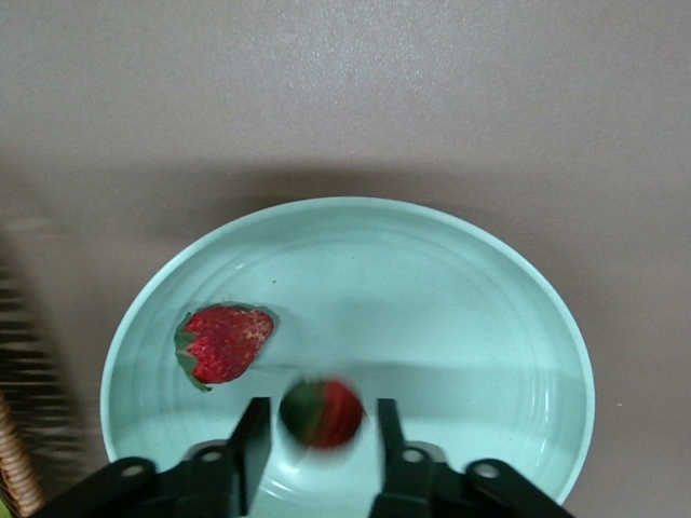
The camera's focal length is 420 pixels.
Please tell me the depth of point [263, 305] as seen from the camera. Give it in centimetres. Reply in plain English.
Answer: In this image, the depth of point [263, 305] is roughly 17.4 centimetres.
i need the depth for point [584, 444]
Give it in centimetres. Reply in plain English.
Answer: The image puts point [584, 444] at a depth of 16.9 centimetres.
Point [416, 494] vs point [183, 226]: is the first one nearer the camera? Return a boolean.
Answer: true
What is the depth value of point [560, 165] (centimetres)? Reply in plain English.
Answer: The distance from the camera to point [560, 165] is 16.1 centimetres.
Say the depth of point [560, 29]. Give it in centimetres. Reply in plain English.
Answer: The range from the camera to point [560, 29] is 14.6 centimetres.
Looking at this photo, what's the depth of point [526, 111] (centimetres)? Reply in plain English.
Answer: Point [526, 111] has a depth from the camera of 15.5 centimetres.
